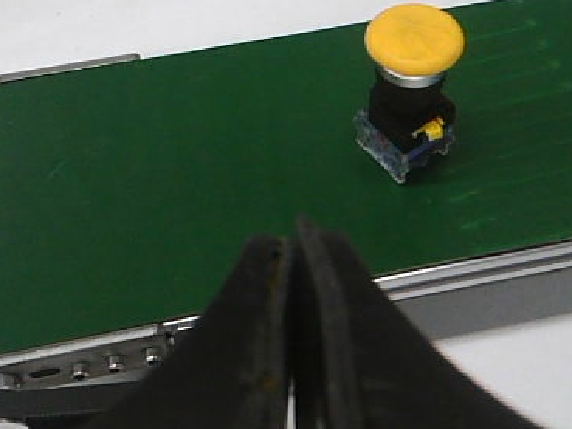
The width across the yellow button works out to 1.4 in.
